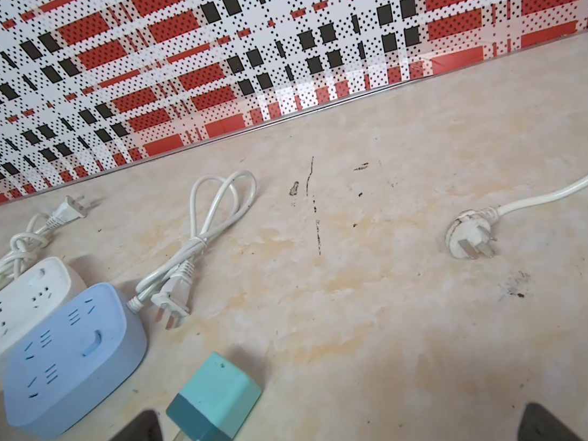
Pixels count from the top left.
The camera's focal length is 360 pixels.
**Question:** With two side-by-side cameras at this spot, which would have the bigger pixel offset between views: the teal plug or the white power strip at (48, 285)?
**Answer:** the teal plug

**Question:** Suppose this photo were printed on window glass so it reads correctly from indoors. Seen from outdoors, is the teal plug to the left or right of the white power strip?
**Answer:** left

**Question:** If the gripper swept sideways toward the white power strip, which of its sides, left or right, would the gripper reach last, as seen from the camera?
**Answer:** left

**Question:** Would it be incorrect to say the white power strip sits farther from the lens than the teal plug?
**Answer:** no

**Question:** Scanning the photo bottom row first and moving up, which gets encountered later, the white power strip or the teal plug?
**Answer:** the white power strip

